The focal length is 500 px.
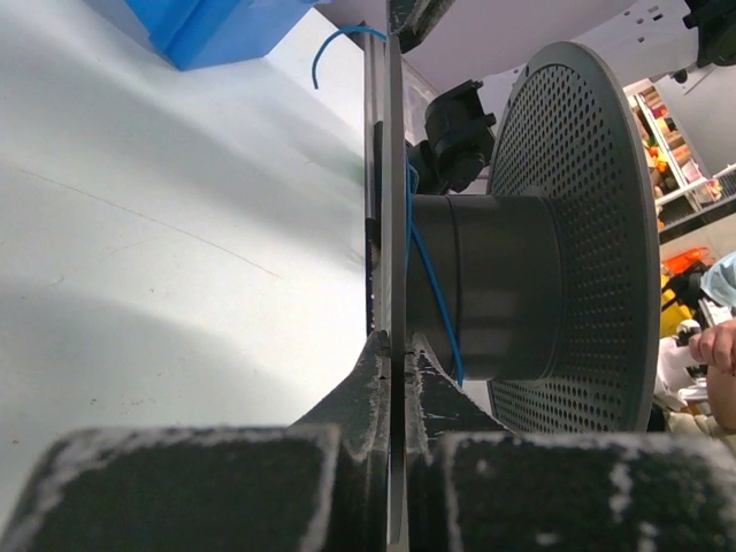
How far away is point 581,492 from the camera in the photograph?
0.031 m

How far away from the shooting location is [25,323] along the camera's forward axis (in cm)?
27.8

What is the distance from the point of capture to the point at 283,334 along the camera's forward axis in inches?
15.63

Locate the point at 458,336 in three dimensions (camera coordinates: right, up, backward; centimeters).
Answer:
(3.4, -2.3, -18.4)

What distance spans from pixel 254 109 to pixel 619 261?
42.4cm

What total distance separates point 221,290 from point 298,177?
0.162 meters

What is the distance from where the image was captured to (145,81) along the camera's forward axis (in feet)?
1.335

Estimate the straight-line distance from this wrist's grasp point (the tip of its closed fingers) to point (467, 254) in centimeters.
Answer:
5.2

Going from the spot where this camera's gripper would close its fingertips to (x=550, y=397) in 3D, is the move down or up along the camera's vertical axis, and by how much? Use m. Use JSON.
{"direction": "down", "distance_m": 0.026}

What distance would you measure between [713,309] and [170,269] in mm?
2749

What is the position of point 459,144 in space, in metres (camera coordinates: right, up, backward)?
(0.094, 0.135, -0.500)

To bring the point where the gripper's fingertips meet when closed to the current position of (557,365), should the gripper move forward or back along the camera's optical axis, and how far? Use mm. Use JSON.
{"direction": "forward", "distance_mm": 27}

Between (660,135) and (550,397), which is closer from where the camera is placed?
(550,397)

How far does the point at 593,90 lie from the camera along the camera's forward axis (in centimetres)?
14.6

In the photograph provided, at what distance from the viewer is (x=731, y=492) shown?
0.030m

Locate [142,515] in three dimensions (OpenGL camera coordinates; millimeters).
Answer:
(-14, -15, -32)

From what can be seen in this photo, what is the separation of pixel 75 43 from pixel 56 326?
220 mm

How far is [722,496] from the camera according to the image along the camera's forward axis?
0.097 feet

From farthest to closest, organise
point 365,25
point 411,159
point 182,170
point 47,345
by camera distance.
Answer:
1. point 365,25
2. point 411,159
3. point 182,170
4. point 47,345

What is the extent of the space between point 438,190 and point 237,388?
0.319m

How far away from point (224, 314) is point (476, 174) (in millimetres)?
299

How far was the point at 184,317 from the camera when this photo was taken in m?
0.344

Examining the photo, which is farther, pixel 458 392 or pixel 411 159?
pixel 411 159

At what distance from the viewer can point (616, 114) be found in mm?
134

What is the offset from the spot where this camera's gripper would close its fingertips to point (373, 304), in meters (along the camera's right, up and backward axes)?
(-0.004, -0.008, -0.337)

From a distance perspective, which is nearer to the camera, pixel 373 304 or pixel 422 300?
pixel 422 300

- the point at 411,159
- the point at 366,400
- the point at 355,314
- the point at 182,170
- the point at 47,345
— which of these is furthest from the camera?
the point at 411,159
